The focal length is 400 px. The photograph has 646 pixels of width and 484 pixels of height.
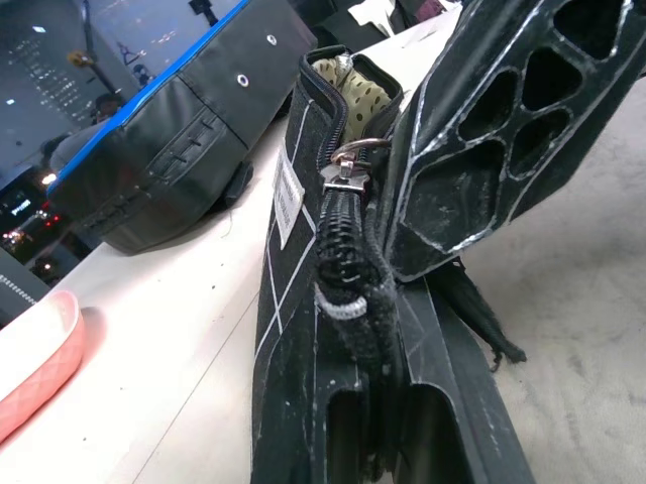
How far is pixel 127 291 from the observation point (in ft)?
1.214

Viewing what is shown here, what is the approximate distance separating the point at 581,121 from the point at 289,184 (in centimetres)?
9.4

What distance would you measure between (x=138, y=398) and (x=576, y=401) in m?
0.219

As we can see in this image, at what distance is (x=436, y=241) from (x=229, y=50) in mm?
398

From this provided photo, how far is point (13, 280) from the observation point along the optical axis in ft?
1.996

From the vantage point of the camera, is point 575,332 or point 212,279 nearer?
point 575,332

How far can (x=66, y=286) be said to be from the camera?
478 mm

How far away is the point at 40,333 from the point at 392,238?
0.383 meters

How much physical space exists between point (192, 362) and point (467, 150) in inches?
8.31

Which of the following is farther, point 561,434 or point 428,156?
point 561,434

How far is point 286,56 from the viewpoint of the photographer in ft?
1.524

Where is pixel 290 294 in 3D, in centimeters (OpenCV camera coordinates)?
(-1.0, 1.6, 12.2)

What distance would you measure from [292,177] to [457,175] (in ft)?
0.261

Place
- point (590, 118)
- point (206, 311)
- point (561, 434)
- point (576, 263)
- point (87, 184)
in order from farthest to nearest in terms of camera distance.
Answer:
point (87, 184) > point (206, 311) > point (576, 263) > point (561, 434) > point (590, 118)

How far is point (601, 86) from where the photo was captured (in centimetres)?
5.7

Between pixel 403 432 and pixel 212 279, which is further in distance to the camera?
pixel 212 279

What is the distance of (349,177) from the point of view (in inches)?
3.17

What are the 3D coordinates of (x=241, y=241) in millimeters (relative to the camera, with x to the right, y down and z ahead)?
(-66, -1, 321)

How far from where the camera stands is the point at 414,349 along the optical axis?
2.42 inches

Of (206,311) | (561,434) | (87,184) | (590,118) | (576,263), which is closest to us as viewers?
(590,118)

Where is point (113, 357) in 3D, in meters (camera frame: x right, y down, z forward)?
(-0.152, 0.083, 0.285)

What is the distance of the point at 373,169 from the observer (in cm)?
8.4

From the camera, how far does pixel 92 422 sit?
23.4 cm
